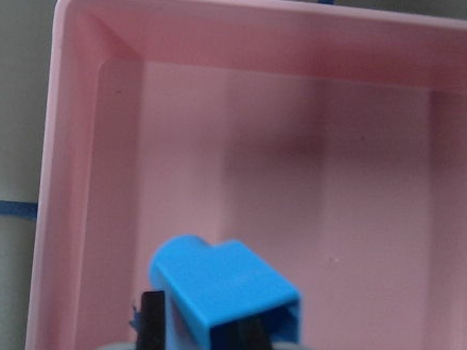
**How far forward, along the gripper's axis, is the blue block near [219, 285] from the tips of the jaws?**
Approx. 1.1 centimetres.

**How far do I need to slide sideways to line up with the blue block near [219, 285]?**
My estimate is 0.6 centimetres to the right.

